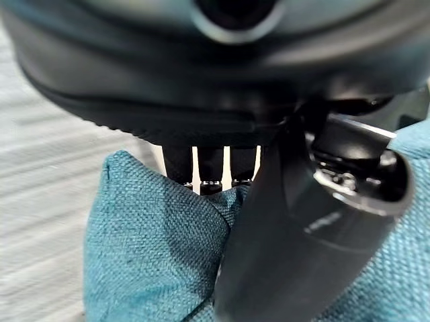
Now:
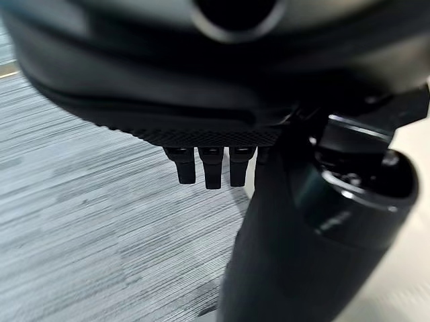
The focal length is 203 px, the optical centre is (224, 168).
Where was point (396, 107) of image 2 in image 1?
on the gripper
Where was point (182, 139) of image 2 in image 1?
on the gripper
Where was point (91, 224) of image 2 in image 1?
out of view
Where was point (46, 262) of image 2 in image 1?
out of view
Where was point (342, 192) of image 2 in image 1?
moved
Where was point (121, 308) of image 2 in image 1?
out of view
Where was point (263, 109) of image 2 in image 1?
on the gripper
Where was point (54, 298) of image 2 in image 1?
out of view
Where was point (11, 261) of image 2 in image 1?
out of view
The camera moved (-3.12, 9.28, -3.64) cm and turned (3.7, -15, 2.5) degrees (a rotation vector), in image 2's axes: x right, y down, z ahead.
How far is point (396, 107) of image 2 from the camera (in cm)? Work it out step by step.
In image 1: it moves with the camera, so can't triangulate
Depth ≈ 5.8 cm
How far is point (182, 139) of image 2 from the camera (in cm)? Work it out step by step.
In image 1: it moves with the camera, so can't triangulate
Depth ≈ 8.4 cm
